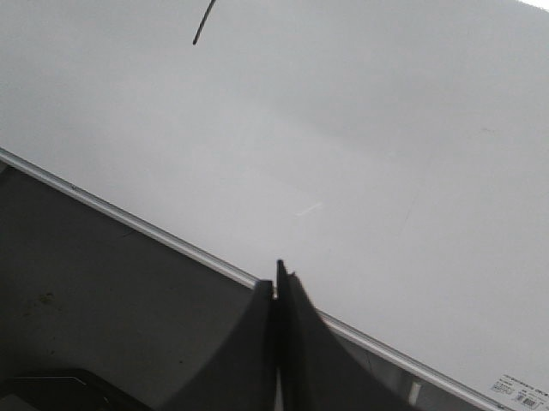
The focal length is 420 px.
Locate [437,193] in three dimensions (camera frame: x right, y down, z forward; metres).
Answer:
(0.141, -0.002, 0.362)

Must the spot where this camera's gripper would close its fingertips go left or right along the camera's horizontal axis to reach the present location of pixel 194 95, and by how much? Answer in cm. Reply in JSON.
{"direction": "left", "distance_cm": 7.7}

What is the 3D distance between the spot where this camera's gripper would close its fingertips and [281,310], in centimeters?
2.4

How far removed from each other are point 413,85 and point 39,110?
400mm

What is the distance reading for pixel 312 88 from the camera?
0.362m

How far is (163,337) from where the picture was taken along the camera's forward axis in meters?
1.101

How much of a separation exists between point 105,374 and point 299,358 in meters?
1.141

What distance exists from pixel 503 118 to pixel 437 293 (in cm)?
17.0

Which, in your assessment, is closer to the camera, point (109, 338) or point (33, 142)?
point (33, 142)

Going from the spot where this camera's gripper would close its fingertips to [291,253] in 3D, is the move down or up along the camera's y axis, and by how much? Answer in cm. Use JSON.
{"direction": "down", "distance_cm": 2.8}

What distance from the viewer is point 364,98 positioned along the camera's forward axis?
1.150ft

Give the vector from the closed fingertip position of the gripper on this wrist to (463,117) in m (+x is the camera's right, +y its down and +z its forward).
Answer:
(0.146, -0.093, 0.214)

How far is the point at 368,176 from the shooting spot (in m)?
0.377

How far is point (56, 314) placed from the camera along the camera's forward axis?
3.633ft

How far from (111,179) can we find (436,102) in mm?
352

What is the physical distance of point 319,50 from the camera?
1.140 ft

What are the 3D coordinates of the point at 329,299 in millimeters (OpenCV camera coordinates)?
(61, 110, 448)

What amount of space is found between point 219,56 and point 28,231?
3.465 feet

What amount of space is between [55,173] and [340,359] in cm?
51.8

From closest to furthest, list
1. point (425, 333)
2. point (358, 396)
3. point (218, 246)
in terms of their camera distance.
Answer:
point (358, 396), point (425, 333), point (218, 246)

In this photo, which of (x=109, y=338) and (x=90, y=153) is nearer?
(x=90, y=153)

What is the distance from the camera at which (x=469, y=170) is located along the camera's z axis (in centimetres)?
34.5

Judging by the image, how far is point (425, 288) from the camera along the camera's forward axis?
401 mm

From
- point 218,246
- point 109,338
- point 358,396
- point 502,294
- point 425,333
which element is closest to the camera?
point 358,396

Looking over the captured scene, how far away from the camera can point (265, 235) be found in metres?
0.444

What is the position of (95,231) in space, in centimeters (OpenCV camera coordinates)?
(-49.8, 10.1, 120.0)

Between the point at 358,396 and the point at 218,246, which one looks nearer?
the point at 358,396
